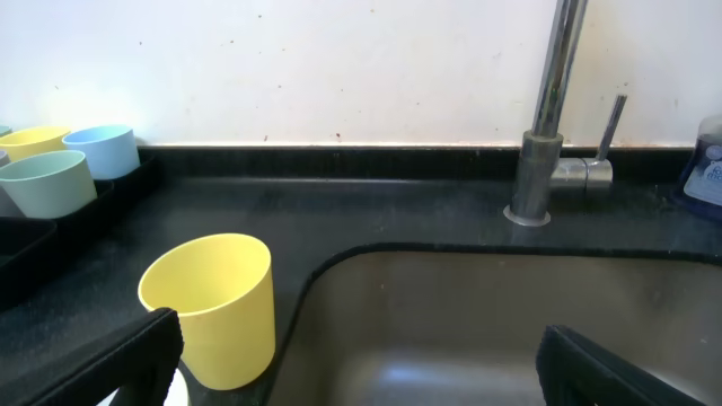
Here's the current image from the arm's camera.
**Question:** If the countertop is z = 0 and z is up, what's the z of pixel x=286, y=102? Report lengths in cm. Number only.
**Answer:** 10.0

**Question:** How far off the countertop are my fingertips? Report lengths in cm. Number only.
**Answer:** 14.9

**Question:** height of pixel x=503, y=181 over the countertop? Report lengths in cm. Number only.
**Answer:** 0.0

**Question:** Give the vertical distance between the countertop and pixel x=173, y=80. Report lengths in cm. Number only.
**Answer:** 13.2

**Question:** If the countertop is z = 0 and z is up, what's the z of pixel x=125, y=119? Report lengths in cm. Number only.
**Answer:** 8.1

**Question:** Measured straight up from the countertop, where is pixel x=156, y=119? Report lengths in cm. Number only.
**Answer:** 8.0

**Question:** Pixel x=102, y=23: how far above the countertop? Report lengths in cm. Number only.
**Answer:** 20.0

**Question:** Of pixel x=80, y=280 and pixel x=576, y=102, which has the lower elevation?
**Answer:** pixel x=80, y=280

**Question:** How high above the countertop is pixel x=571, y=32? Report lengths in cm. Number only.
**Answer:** 18.6

